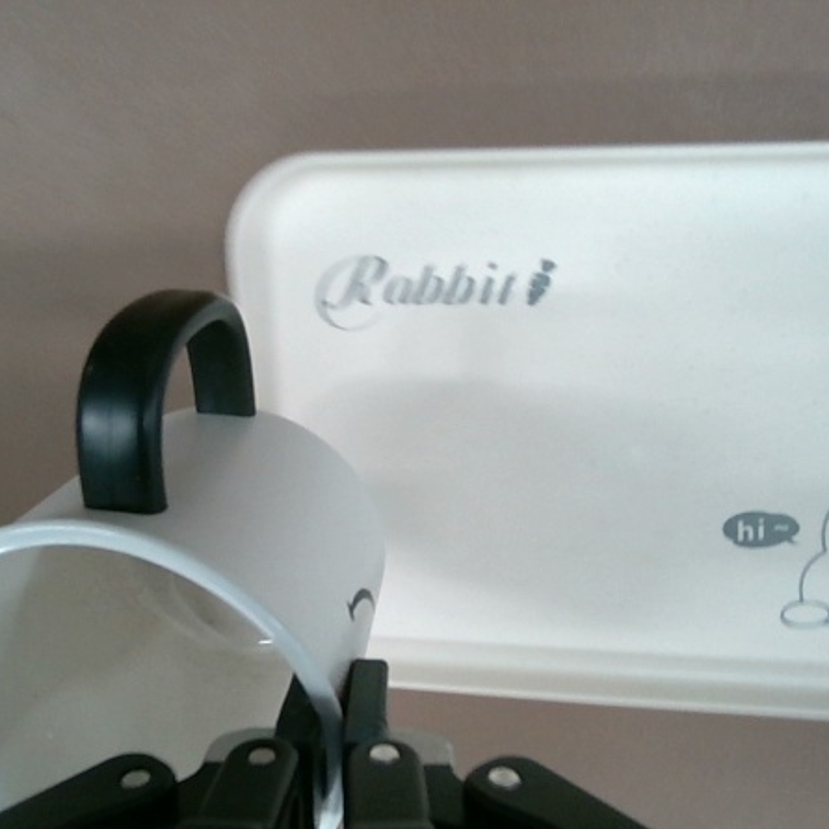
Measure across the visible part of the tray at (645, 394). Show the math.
Real size ≈ 22.4 cm
Edges: (600, 149), (600, 701)
Size in pixels = 701 - 149 = 552 px
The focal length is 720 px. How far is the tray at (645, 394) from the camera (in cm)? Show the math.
Depth = focal length × real size / size in pixels = 720 × 22.4 / 552 = 29.2 cm
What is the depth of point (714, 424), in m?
0.268
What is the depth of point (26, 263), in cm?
28.7
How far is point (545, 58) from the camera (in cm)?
23.5
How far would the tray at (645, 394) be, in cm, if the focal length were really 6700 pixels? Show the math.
Depth = focal length × real size / size in pixels = 6700 × 22.4 / 552 = 271.9 cm
